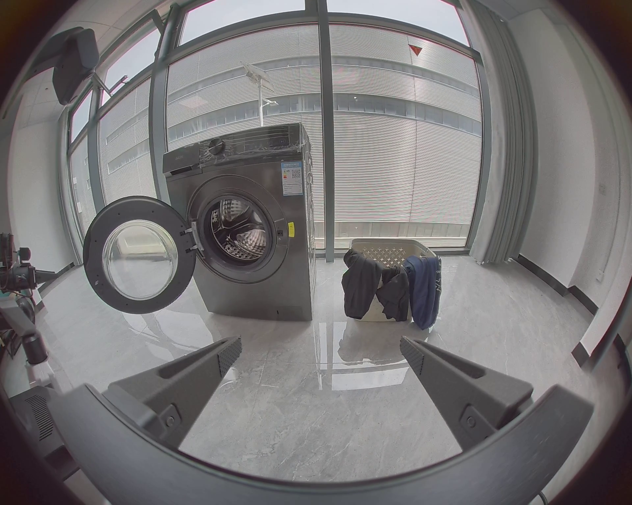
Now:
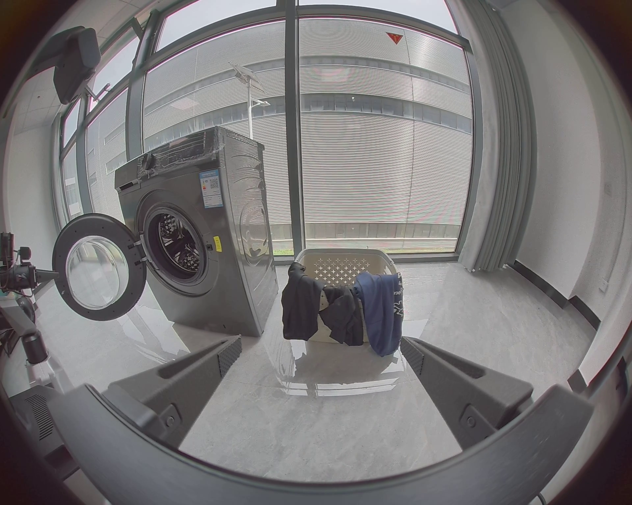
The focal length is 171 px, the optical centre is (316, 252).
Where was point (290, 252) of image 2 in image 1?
[319, 245]
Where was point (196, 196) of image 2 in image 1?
[274, 184]
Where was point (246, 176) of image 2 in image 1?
[309, 170]
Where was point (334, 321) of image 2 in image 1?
[391, 297]
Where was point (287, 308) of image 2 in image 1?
[351, 288]
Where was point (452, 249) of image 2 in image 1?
[463, 244]
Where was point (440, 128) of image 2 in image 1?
[454, 134]
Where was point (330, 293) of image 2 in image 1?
[387, 272]
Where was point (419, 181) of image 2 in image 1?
[435, 182]
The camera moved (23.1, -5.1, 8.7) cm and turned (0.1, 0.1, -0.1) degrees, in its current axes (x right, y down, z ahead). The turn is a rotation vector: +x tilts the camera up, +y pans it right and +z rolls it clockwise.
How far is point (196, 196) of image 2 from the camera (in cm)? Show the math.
Match in image 1: (274, 184)
Lens distortion: too large to triangulate
Estimated depth ~ 44.8 cm
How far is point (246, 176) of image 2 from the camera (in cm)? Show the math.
Match in image 1: (309, 170)
Lens distortion: too large to triangulate
Estimated depth ~ 57.9 cm
